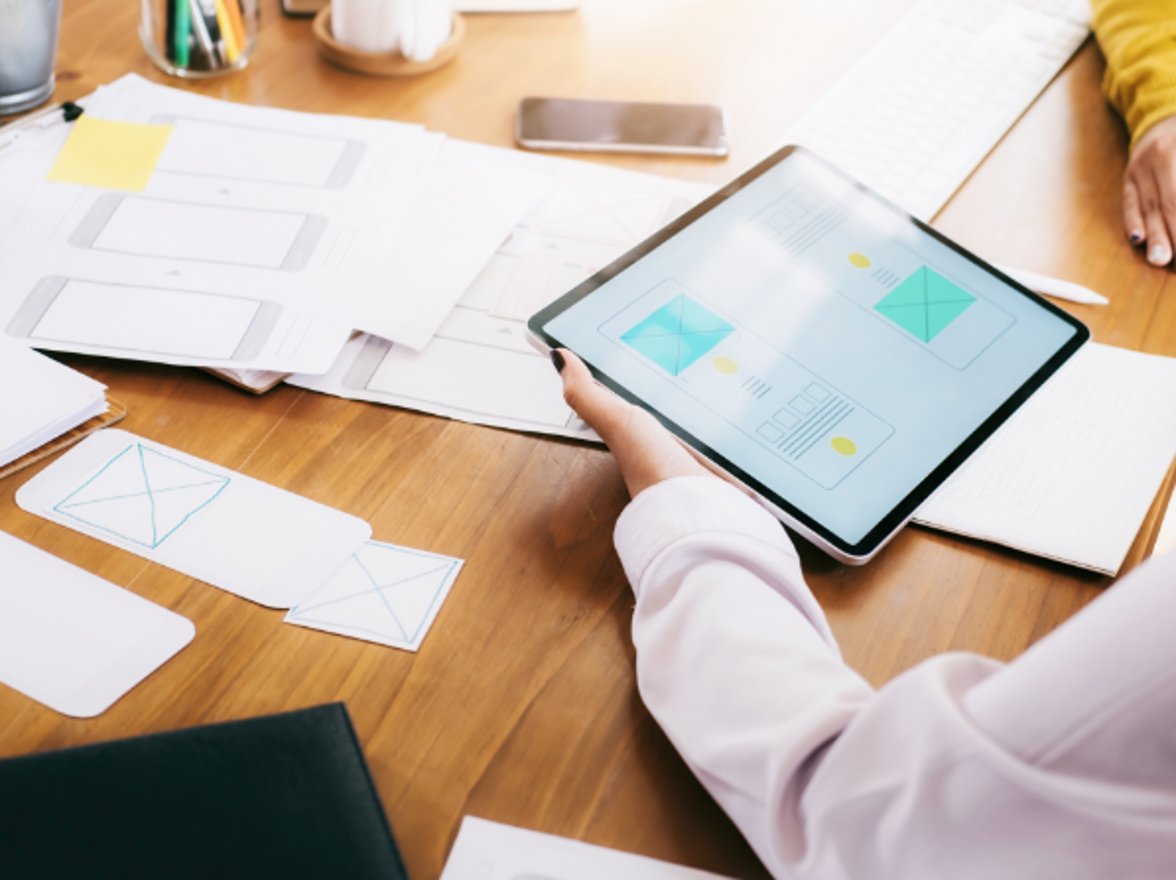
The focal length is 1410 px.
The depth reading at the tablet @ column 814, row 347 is 79.4 centimetres.
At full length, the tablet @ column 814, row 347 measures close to 27.4 centimetres.
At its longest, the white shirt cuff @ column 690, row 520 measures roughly 8.0 centimetres.
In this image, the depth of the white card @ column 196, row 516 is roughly 73.1 centimetres.
